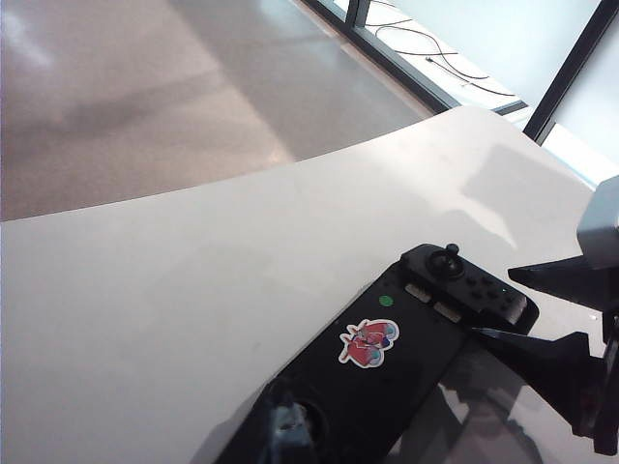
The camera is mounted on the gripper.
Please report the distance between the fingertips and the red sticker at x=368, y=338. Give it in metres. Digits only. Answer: 0.215
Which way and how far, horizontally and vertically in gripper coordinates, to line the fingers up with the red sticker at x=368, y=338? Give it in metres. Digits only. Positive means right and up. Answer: 0.043, -0.131
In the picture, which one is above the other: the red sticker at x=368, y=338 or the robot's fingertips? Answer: the red sticker at x=368, y=338
